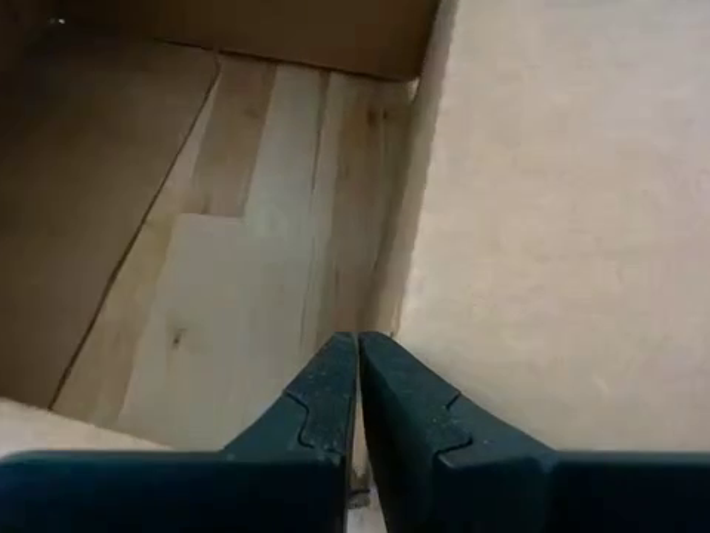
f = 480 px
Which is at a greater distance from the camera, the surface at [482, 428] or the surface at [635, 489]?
the surface at [482, 428]
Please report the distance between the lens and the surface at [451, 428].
about 6.4 centimetres
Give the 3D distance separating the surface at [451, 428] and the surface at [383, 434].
about 2.1 centimetres
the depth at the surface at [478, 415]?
about 6.8 centimetres
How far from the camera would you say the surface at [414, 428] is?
about 6.6 centimetres
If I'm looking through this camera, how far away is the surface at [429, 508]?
about 6.2 centimetres
